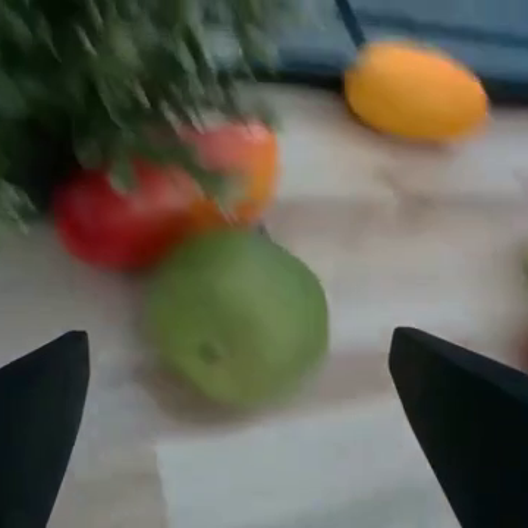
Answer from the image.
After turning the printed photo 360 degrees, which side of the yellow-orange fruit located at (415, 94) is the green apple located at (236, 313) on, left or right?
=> Left
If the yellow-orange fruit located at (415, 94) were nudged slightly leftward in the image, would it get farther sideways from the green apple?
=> No
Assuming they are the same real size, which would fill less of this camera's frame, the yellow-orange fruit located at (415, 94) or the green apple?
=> The yellow-orange fruit
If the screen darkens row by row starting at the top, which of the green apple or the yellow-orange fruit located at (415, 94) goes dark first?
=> The yellow-orange fruit
